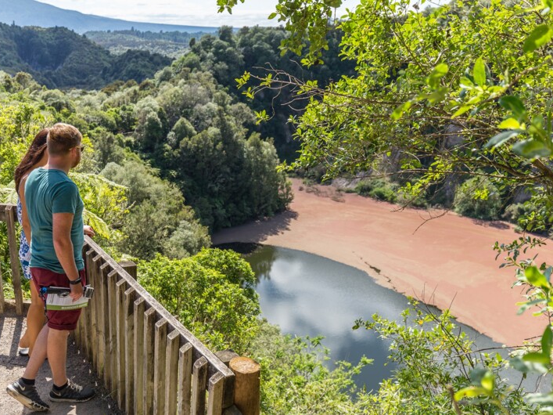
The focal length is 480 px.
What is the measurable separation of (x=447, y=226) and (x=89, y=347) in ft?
96.8

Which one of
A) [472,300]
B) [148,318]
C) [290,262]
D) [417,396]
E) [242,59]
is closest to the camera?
[148,318]

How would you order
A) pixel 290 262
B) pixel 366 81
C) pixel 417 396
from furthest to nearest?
pixel 290 262 → pixel 417 396 → pixel 366 81

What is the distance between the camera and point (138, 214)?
59.3 feet

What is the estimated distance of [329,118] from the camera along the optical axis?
3.51m

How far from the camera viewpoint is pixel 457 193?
11.6 ft

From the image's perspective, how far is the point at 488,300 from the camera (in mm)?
20236

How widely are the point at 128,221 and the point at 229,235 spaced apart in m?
11.0

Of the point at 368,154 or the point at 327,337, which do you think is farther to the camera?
the point at 327,337

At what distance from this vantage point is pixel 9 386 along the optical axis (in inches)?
95.3

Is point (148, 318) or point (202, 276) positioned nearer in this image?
point (148, 318)

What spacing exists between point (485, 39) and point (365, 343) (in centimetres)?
1419

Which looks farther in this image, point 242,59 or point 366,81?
point 242,59

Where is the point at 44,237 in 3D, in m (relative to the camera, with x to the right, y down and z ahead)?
(-1.15, 0.15, 2.29)

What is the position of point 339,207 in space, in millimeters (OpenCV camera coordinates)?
(4378, -29, 34111)

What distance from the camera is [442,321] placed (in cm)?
401

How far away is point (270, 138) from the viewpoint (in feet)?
126

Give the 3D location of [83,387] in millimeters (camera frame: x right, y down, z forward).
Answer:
(-1109, 1035, 2671)

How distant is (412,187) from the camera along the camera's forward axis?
3.77m

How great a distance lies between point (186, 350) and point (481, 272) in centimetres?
2370

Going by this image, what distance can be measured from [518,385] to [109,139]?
82.2ft

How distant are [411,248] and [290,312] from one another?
35.0 ft

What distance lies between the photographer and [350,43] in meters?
3.53
